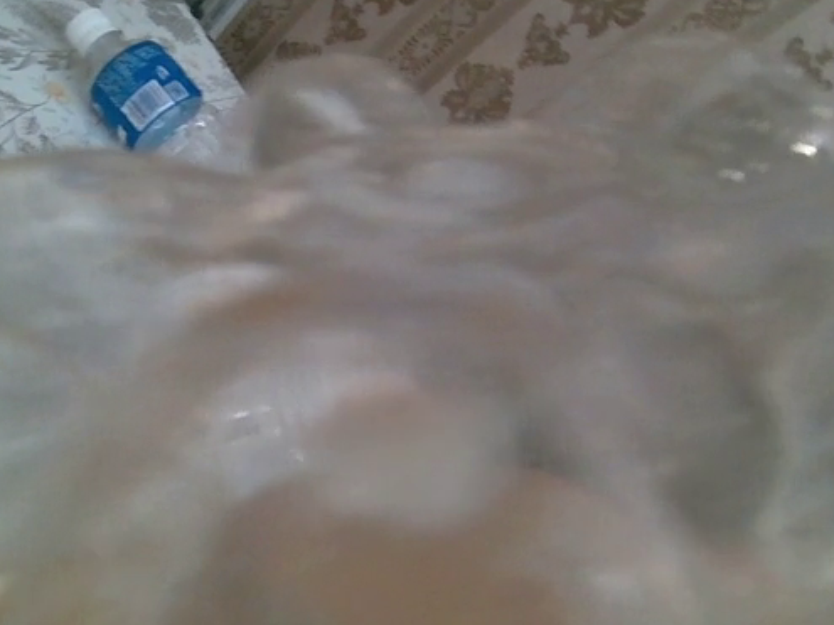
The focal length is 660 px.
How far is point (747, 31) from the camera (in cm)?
48.8
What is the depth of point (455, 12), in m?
0.582
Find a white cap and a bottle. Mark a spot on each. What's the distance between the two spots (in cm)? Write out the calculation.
White cap: at (90, 22), depth ≈ 43.3 cm
Bottle: at (142, 93), depth ≈ 42.2 cm
Gap in the image plane ≈ 6.5 cm
Depth gap = 43.3 − 42.2 = 1.1 cm
Distance = √(gap in the image plane² + depth gap²) = √(6.5² + 1.1²) = 6.6 cm
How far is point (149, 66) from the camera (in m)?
0.423
